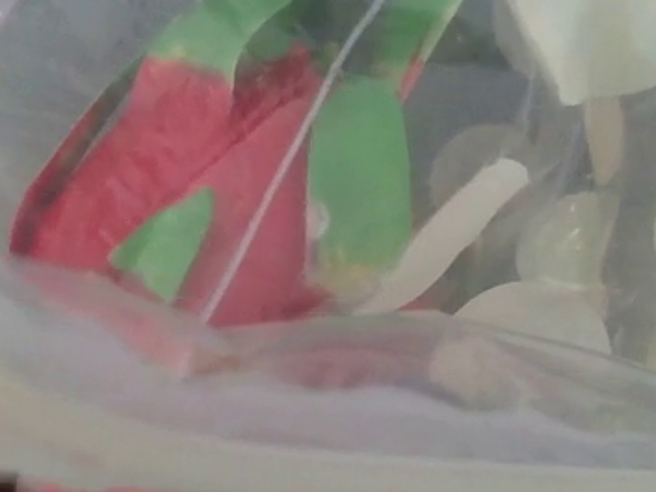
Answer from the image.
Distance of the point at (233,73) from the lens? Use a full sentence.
In camera coordinates, the point at (233,73) has a depth of 15.2 centimeters.
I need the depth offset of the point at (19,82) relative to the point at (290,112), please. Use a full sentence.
The offset in depth of the point at (19,82) relative to the point at (290,112) is 6.1 centimeters.
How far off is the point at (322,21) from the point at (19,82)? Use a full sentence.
The straight-line distance between the point at (19,82) and the point at (322,21) is 10.3 centimeters.
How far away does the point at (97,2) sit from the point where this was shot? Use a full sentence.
The camera's distance to the point at (97,2) comes out to 20.3 centimeters.
